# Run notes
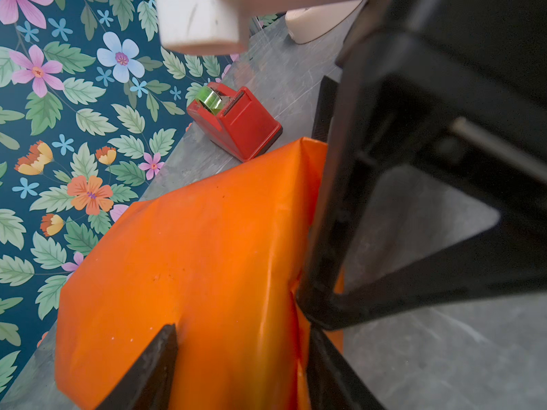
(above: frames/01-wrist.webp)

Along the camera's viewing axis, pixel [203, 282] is 0.099 m out.
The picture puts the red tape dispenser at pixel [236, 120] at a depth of 0.248 m.
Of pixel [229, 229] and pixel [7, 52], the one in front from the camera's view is pixel [229, 229].
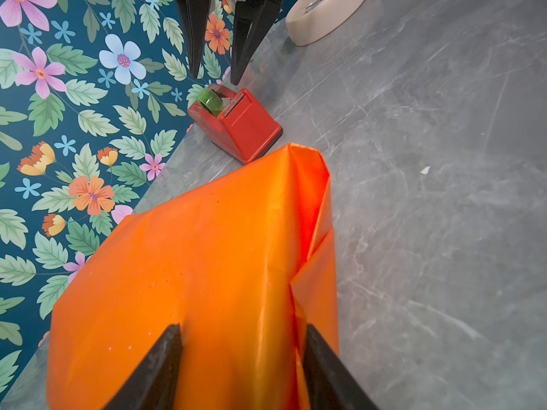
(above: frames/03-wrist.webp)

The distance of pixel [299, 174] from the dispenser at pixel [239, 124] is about 0.158 m.
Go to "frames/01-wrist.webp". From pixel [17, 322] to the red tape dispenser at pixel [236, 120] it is 0.511 m.
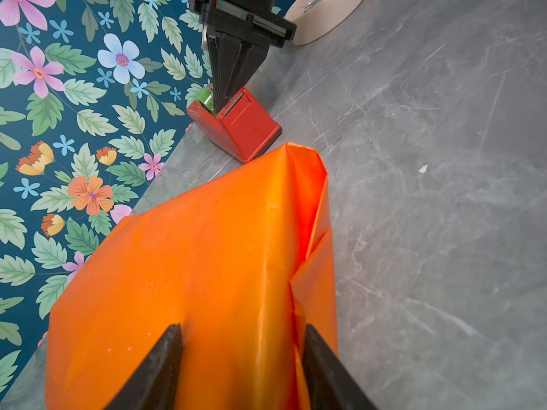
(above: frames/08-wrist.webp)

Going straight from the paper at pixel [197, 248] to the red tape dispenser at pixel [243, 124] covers 0.178 m.
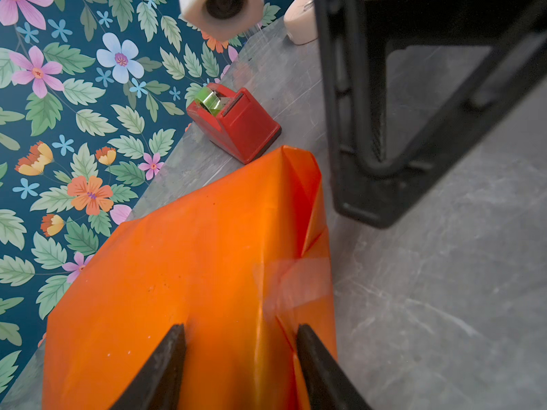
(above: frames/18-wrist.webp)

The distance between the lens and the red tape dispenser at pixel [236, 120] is 0.252 m.
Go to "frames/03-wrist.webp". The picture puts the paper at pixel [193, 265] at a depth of 0.110 m.
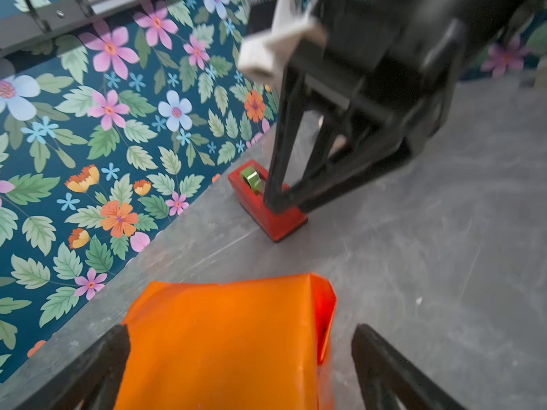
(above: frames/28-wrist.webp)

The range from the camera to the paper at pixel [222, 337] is 0.172 m.
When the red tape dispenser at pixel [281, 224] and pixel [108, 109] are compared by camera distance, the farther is pixel [108, 109].
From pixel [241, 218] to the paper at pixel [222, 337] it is 0.261 m.
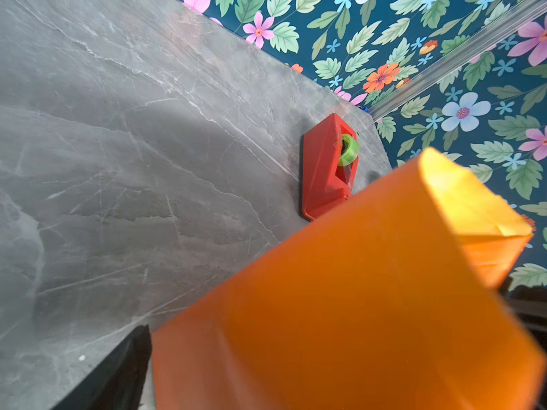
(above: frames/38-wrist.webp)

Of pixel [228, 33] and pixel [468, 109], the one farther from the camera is pixel [468, 109].
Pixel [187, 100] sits 0.266 m from the camera.
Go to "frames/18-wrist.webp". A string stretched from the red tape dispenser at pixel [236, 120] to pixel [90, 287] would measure 0.201 m.
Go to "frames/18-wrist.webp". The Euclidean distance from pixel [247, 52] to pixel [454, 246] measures 0.606 m.
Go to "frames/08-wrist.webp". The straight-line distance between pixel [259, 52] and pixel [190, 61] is 0.426 m.
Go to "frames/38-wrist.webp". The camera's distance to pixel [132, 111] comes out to 0.213 m.
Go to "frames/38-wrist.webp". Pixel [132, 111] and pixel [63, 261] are 0.145 m apart.
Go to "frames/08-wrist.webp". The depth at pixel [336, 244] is 0.170 m.
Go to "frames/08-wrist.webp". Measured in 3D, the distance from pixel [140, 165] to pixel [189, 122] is 0.160 m.
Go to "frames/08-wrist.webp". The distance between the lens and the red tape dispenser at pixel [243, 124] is 0.258 m.
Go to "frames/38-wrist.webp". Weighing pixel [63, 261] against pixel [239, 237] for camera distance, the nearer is pixel [63, 261].
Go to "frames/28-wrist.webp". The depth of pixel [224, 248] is 0.377 m.
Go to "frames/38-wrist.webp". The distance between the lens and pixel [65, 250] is 0.144 m.
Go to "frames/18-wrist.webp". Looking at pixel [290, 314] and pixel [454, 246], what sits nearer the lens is pixel [290, 314].
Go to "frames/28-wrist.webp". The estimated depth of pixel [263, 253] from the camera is 0.337 m.
